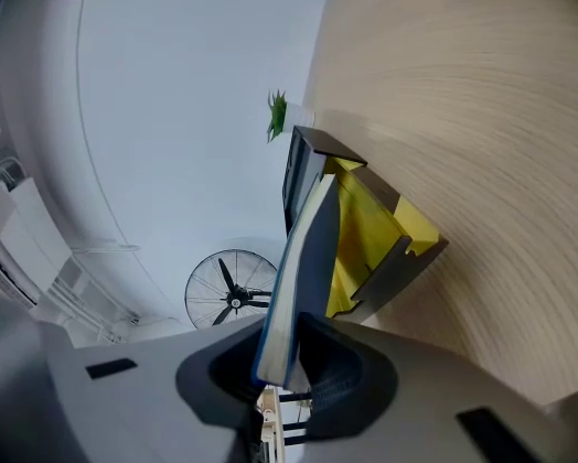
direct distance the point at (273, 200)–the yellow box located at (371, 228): 949 mm
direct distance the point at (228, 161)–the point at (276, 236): 633 mm
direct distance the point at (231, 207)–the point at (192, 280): 597 mm
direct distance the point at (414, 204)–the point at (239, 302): 1217 mm
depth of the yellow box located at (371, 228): 130 mm
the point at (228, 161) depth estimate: 848 mm
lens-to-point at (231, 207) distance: 1049 mm
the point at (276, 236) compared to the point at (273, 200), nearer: the point at (273, 200)
